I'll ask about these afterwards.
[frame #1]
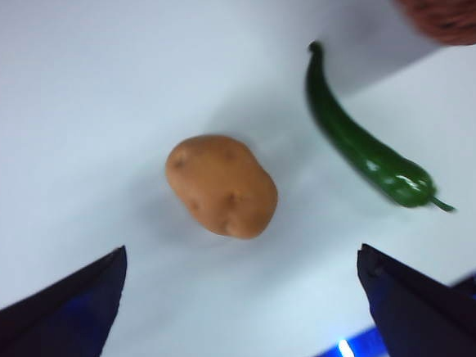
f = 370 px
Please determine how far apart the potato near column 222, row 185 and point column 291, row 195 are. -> Roughly 8.1 cm.
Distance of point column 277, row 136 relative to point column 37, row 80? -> Roughly 23.3 cm.
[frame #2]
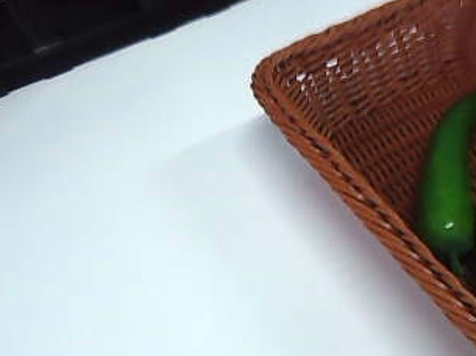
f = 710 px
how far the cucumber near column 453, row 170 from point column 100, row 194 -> Roughly 22.6 cm.
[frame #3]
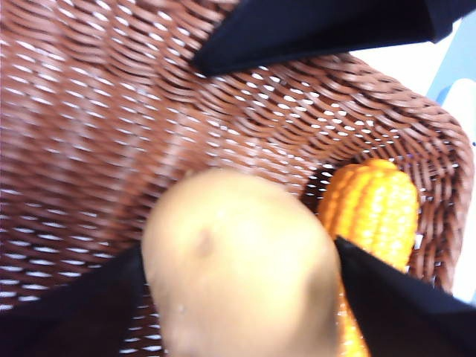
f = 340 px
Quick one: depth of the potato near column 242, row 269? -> Roughly 9.1 cm.
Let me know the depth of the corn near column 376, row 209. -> Roughly 18.6 cm.
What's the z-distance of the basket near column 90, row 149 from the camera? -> Roughly 16.4 cm.
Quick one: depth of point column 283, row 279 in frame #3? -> Roughly 9.2 cm.
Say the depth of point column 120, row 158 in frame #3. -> Roughly 17.1 cm.
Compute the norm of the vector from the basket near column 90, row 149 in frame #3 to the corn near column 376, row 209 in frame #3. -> Roughly 15.2 cm.
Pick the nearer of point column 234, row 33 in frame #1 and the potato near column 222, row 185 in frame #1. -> The potato near column 222, row 185 in frame #1.
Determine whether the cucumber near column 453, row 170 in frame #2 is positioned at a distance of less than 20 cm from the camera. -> No.
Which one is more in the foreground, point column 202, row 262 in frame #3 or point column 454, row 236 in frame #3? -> Point column 202, row 262 in frame #3.
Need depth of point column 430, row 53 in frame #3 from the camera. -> Roughly 40.7 cm.
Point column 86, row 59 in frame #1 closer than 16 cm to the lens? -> No.
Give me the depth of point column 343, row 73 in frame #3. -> Roughly 17.8 cm.
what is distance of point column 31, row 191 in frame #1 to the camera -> Roughly 33.8 cm.
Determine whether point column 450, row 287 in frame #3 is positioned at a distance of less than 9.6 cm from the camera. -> No.
